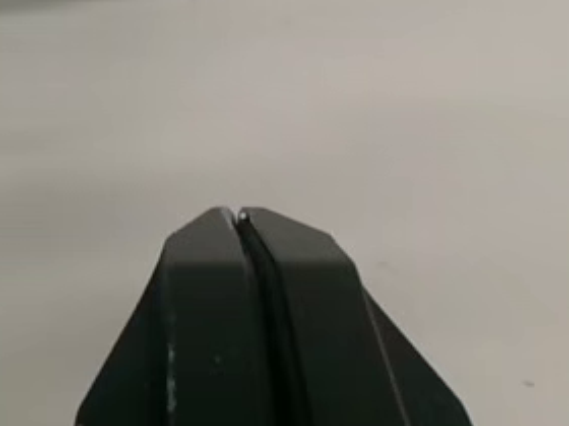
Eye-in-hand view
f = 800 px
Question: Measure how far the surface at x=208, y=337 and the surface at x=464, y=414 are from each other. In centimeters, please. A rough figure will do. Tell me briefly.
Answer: Looks like 2 cm.

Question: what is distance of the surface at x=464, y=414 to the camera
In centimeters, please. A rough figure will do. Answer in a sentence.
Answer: Its depth is about 7 cm.

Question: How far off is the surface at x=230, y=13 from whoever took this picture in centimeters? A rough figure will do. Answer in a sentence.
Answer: The depth is 19 cm.

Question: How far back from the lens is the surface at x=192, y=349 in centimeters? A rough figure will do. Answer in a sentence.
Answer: The surface at x=192, y=349 sits about 7 cm away.

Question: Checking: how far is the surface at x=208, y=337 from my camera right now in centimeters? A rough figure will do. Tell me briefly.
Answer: 7 cm, roughly.

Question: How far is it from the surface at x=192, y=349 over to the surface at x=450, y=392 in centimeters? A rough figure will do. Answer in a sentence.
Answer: The distance is about 2 cm.

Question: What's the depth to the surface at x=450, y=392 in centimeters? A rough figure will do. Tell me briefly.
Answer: Somewhere near 7 cm.

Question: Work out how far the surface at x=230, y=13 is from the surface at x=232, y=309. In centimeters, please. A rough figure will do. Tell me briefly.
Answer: Somewhere around 14 cm.

